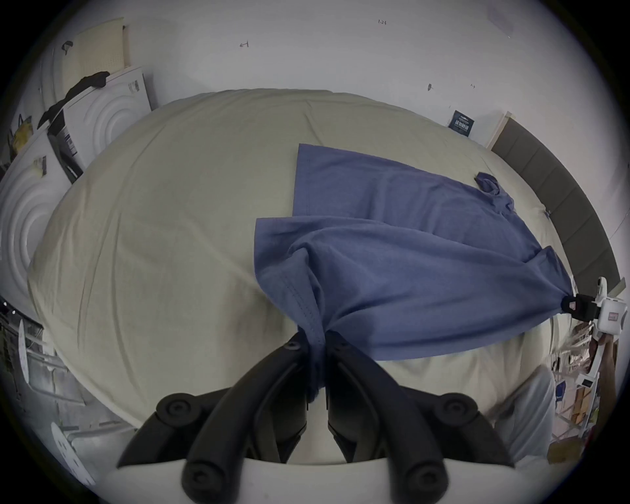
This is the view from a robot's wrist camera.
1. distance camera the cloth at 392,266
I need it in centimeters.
Somewhere near 18.3 cm.
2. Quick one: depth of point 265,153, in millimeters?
Its depth is about 283 mm.
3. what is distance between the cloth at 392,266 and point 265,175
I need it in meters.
approx 0.210 m
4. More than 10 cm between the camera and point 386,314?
Yes
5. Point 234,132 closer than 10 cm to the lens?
No
